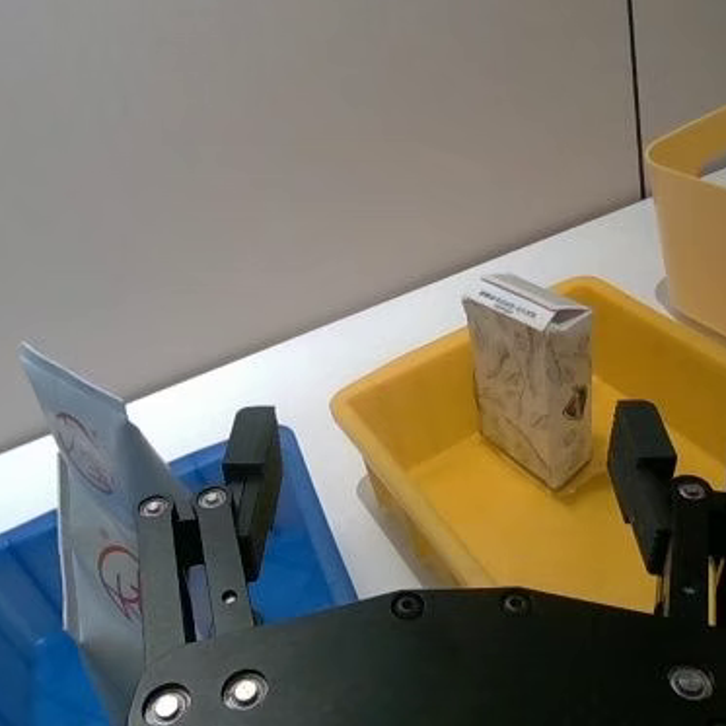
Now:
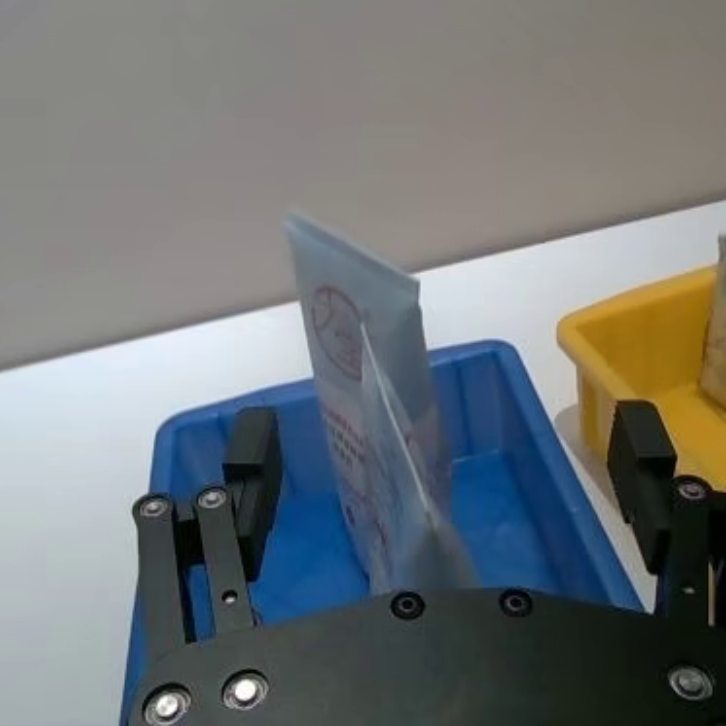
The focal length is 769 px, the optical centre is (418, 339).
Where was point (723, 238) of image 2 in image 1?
[465, 300]
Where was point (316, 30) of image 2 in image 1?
[77, 152]
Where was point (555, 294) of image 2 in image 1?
[359, 363]
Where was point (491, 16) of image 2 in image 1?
[250, 118]
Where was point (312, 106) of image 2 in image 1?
[87, 222]
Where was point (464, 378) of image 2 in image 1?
hidden
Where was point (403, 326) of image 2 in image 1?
[124, 443]
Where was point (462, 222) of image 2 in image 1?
[263, 308]
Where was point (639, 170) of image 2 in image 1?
[425, 234]
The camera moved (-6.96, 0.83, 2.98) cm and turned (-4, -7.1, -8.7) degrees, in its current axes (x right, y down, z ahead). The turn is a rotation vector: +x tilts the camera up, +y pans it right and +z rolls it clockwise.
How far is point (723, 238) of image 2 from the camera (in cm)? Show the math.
Match in image 1: (465, 300)
Lens distortion: small
Corrected for the turn = (465, 300) rotated by (4, 7.1, 8.7) degrees = (572, 260)
Disparity in x = 572 - 723 = -151 px
Pixels from centre = 572 - 418 = 154 px
Depth = (focal length * move right - pixels from centre * move ahead) / disparity = (769 * (-6.96) - 154 * 2.98) / (-151) = (-5352.24 - 458.92) / (-151) = -5811.16 / (-151) = 38.5 cm
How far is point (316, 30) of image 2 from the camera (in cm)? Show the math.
Match in image 1: (77, 152)
Lens distortion: small
Corrected for the turn = (77, 152) rotated by (4, 7.1, 8.7) degrees = (214, 62)
Disparity in x = 214 - 316 = -102 px
Pixels from centre = 214 - 418 = -204 px
Depth = (focal length * move right - pixels from centre * move ahead) / disparity = (769 * (-6.96) - (-204) * 2.98) / (-102) = (-5352.24 - (-607.92)) / (-102) = -4744.32 / (-102) = 46.5 cm
